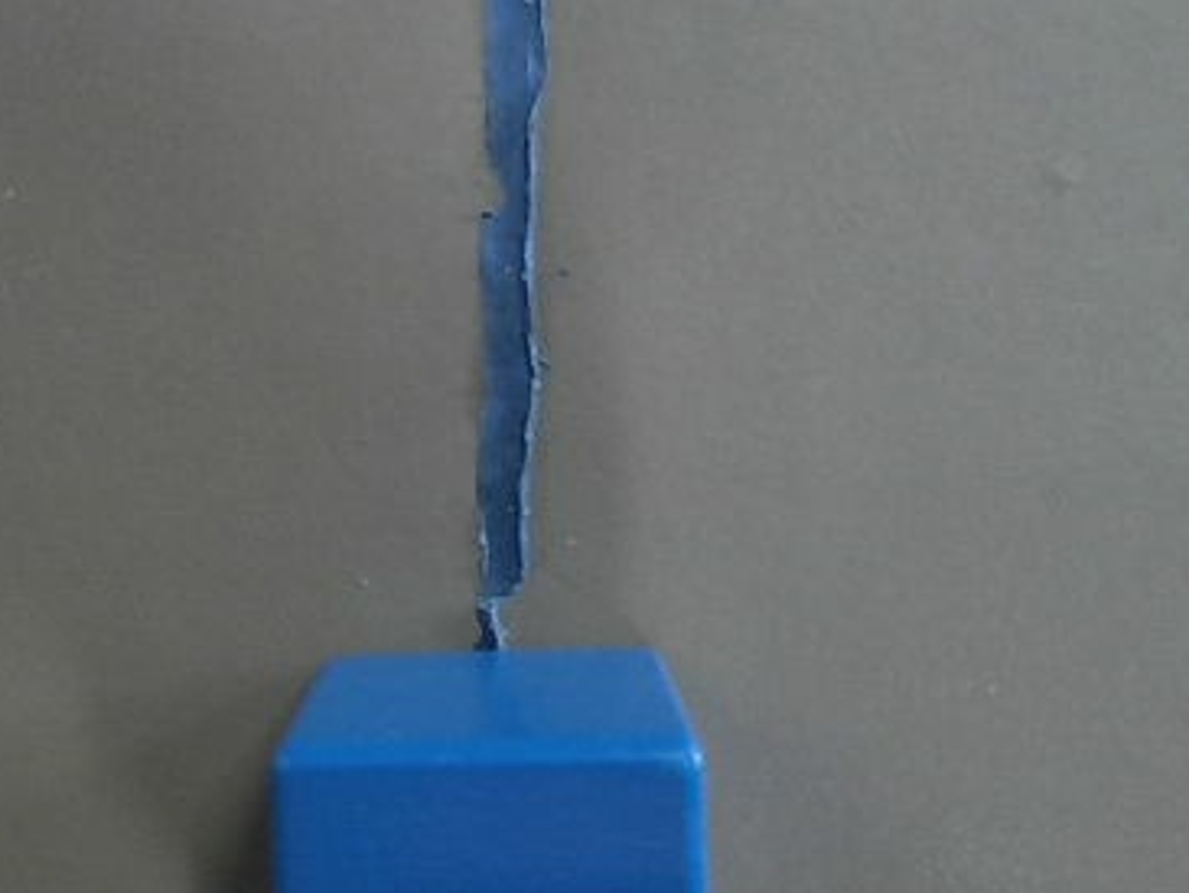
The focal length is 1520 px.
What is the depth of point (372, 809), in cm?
17.3
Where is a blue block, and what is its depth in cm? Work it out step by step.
Position in the image: (447, 780)
Edge pixels: (280, 860), (706, 842)
Size in pixels = sqrt((706 - 280)^2 + (860 - 842)^2) = 426 px
Real size: about 4.9 cm
Distance = focal length * real size / size in pixels = 1520 * 4.9 / 426 = 17.5 cm
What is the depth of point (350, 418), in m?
0.224
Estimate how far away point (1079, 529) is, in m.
0.224
